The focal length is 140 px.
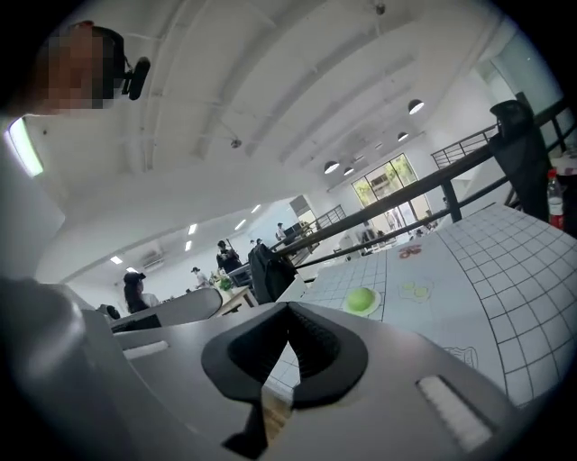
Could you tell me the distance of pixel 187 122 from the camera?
5.004ft

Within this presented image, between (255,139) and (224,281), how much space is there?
3.278 meters

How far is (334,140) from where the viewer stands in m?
4.122

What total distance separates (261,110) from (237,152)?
3.922ft

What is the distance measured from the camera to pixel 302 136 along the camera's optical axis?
11.654 feet

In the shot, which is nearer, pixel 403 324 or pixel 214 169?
pixel 403 324

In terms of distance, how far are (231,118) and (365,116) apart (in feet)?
13.699

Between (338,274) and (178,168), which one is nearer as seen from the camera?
(338,274)

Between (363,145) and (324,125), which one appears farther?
(363,145)

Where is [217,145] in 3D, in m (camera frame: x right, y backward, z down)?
(-1.510, -2.408, -1.873)

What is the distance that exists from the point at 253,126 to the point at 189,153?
1505mm

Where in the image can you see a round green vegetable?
(360, 299)

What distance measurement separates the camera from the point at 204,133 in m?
1.957

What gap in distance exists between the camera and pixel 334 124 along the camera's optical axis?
11.258 feet

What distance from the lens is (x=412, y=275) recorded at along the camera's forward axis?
0.421m

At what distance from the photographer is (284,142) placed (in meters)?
3.562

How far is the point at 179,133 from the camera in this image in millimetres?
1615

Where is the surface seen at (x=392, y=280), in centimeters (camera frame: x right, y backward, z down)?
(43.5, -47.7, 19.7)
